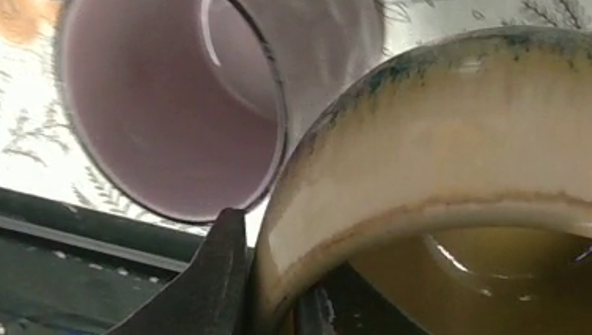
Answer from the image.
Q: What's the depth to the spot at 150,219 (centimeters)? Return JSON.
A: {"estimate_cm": 36.8}
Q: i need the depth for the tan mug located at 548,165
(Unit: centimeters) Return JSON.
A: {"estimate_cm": 8.9}
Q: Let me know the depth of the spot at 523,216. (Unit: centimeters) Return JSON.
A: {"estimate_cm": 8.6}
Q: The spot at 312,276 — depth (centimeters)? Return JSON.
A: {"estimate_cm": 9.8}
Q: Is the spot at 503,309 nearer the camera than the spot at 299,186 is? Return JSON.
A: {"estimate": false}
